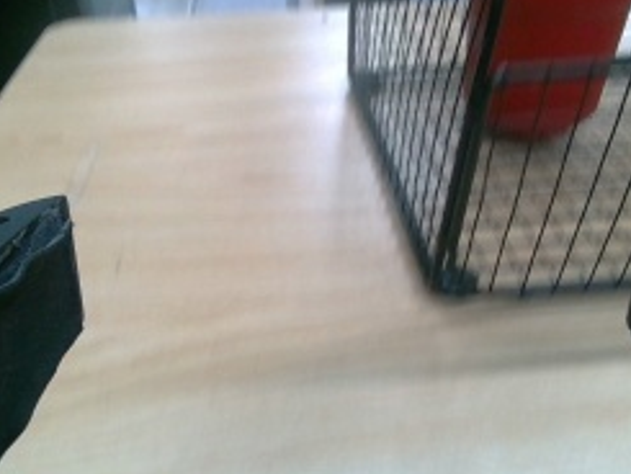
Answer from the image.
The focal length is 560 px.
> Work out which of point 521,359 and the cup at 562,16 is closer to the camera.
Point 521,359.
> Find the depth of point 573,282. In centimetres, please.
Roughly 24.1 centimetres from the viewpoint.
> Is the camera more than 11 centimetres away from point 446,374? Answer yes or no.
yes
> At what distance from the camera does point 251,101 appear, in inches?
I'd say 14.1 inches.
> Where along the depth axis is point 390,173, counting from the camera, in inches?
It's 11.7 inches away.
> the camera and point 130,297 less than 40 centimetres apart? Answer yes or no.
yes
